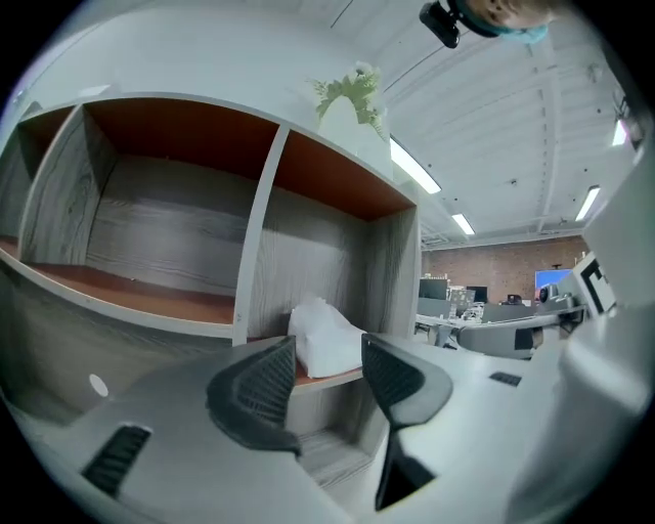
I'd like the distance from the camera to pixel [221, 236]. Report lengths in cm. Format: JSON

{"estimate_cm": 20.7}

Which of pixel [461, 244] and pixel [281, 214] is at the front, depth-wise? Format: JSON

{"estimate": "pixel [281, 214]"}

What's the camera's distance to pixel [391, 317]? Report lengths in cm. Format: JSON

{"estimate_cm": 27.2}

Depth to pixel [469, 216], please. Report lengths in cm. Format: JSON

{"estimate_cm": 269.1}

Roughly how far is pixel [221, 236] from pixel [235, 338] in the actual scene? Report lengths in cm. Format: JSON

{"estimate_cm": 16.8}

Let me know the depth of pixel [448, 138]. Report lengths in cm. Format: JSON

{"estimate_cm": 124.8}

